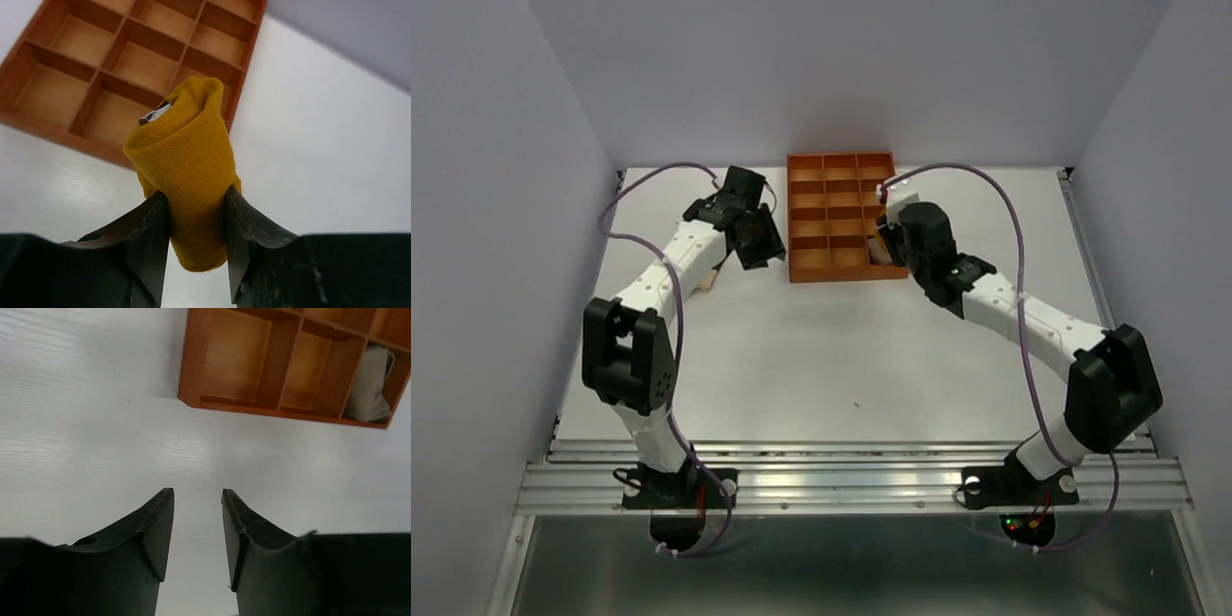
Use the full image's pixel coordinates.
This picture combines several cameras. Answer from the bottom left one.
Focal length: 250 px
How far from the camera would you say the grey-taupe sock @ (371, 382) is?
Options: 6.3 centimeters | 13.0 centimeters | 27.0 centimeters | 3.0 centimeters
27.0 centimeters
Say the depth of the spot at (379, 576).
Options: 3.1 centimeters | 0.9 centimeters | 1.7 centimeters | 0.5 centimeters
3.1 centimeters
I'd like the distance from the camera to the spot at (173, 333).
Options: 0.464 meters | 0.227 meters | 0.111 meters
0.227 meters
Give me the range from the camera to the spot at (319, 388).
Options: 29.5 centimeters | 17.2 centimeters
29.5 centimeters
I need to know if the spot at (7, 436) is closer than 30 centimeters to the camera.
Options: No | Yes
Yes
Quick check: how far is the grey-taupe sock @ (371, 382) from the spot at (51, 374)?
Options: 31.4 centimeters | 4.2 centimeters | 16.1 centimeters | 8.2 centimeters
31.4 centimeters
